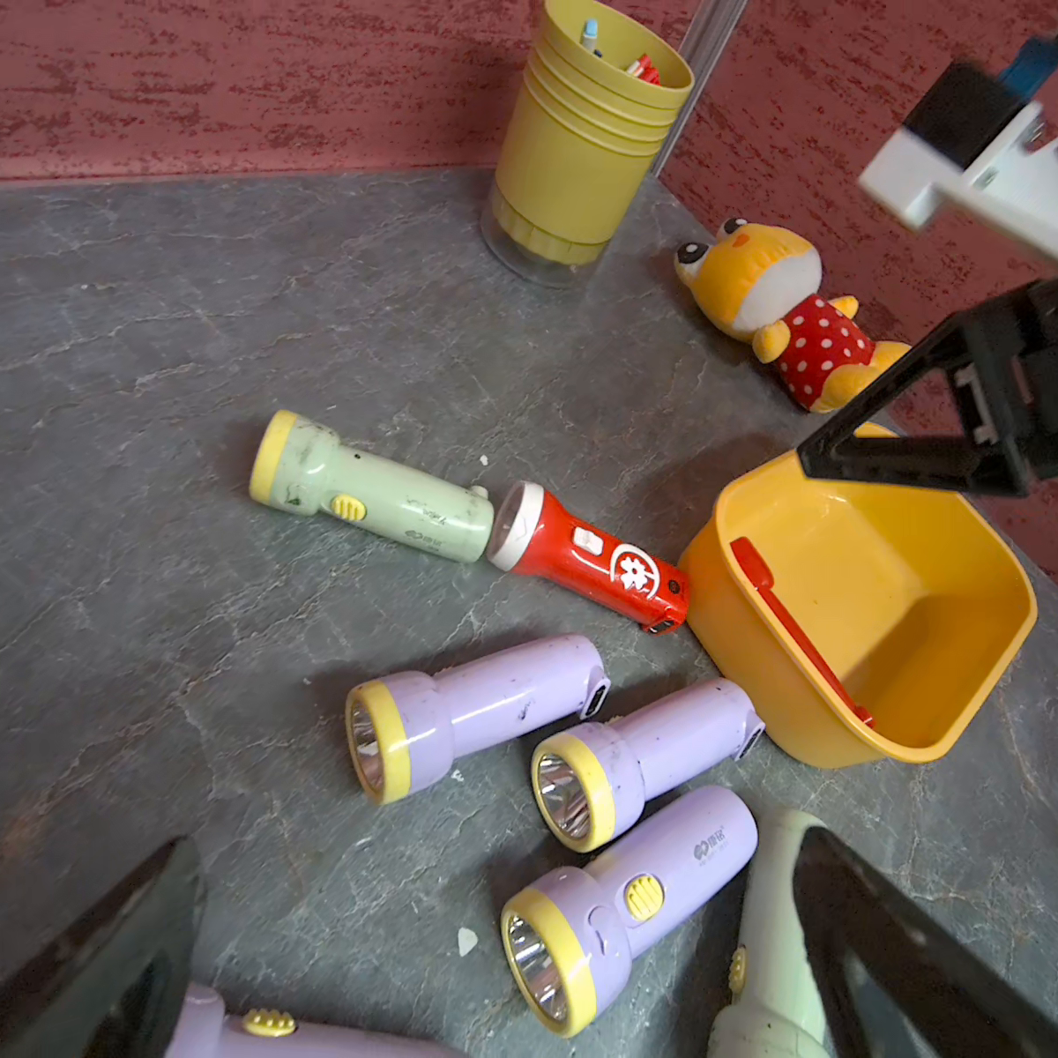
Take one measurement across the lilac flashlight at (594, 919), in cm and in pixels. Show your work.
Actual size ≈ 12.0 cm
Opposite edges: (519, 988), (735, 794)
Size in the image = sqrt((735 - 519)^2 + (988 - 794)^2) = 290 px
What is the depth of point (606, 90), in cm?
38.8
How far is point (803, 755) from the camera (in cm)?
32.5
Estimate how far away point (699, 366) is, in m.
0.524
